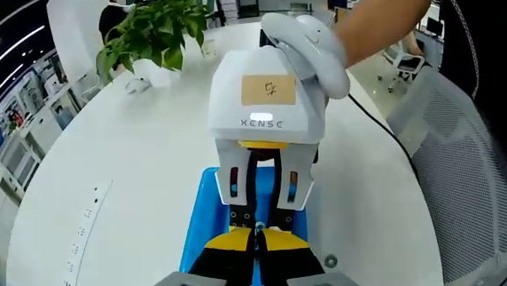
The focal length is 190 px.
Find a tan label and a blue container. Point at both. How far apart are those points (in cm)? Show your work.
Tan label: at (261, 90), depth: about 8.6 cm
Blue container: at (209, 218), depth: about 21.6 cm
Gap in the image plane: about 13.2 cm
Depth gap = 21.6 - 8.6 = 13.0 cm
Distance = sqrt(gap in the image plane^2 + depth gap^2) = sqrt(13.2^2 + 13.0^2) = 18.5 cm
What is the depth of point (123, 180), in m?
0.292
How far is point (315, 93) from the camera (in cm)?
10.1
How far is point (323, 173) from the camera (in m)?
0.269
